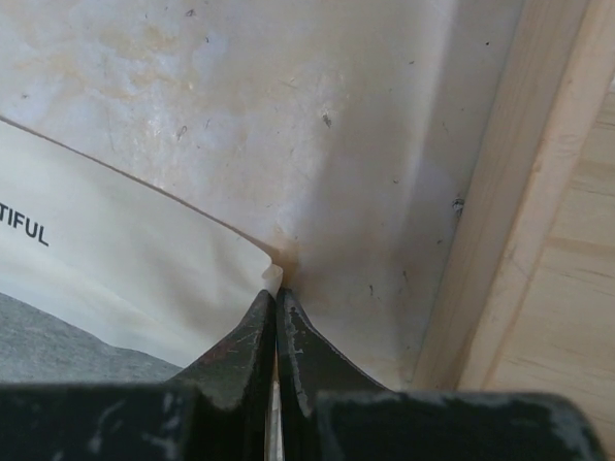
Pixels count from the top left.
Operator: how about the spot at (60, 119), is it farther than 8cm from the camera
A) No
B) Yes
Robot: B) Yes
Operator: What depth does the camera see the spot at (247, 224) at?
A) 8.1cm
B) 14.3cm
C) 4.6cm
D) 2.6cm
Robot: B) 14.3cm
Operator: Need to know the nearer one: the spot at (70, 203) or the spot at (503, 200).
A) the spot at (70, 203)
B) the spot at (503, 200)
Robot: B) the spot at (503, 200)
Operator: Between the spot at (537, 243) and the spot at (71, 201), which is at greater depth?
A) the spot at (537, 243)
B) the spot at (71, 201)
Robot: B) the spot at (71, 201)
Operator: How far is the spot at (571, 55) from me, looking through this camera?
A) 6.6cm
B) 38.1cm
C) 21.2cm
D) 11.8cm
Robot: A) 6.6cm
Operator: Distance, the spot at (537, 243) to the spot at (60, 119)?
A) 28.3cm
B) 14.3cm
Robot: B) 14.3cm
